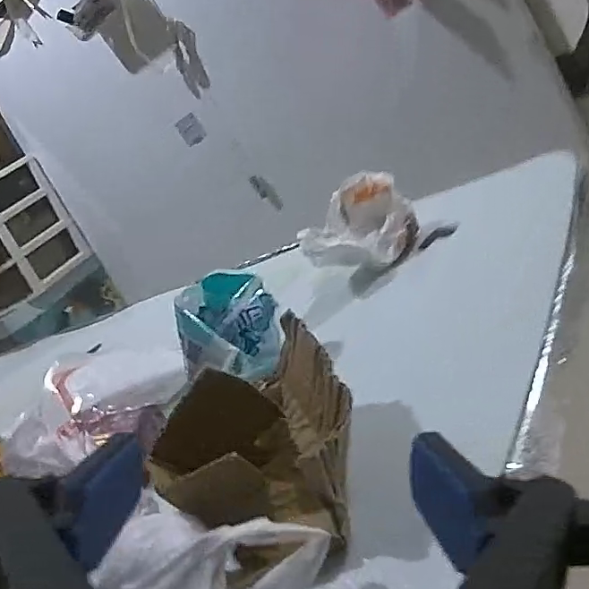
Question: More than 0.036 metres wide: is that true of the white plastic bag @ (372, 226)?
a: Yes b: No
Answer: a: Yes

Question: Please identify which of the white plastic bag @ (372, 226) and the cardboard box @ (253, 465) is nearest the camera.
a: the white plastic bag b: the cardboard box
Answer: b: the cardboard box

Question: Not the pixel distance, the real one: how far is the white plastic bag @ (372, 226) from the cardboard box @ (253, 465)?
a: 0.243 metres b: 0.519 metres
Answer: a: 0.243 metres

